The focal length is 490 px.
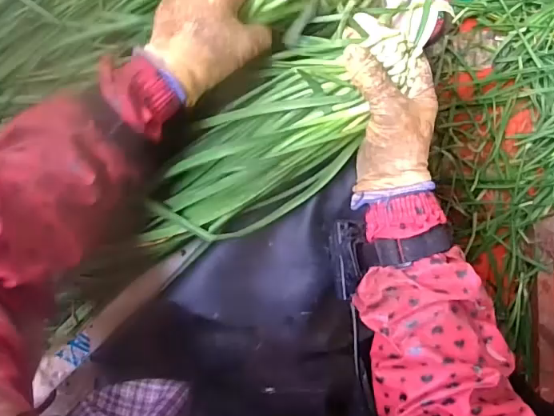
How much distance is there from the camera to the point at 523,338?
34.54 inches

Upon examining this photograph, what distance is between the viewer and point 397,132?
1.123 ft

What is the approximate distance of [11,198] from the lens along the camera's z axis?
28.8cm

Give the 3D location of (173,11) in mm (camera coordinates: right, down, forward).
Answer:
(-83, -148, 351)

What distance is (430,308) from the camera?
0.341 metres

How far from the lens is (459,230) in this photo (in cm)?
82.3

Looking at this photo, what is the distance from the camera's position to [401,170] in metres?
0.348

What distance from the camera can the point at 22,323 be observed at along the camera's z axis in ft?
0.962

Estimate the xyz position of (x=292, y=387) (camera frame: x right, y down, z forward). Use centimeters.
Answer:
(1.1, 16.7, 43.4)

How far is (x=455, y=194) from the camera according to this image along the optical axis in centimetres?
79.5

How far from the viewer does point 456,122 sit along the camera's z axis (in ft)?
2.585

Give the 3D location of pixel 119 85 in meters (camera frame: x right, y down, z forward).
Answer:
(-0.111, -0.081, 0.320)
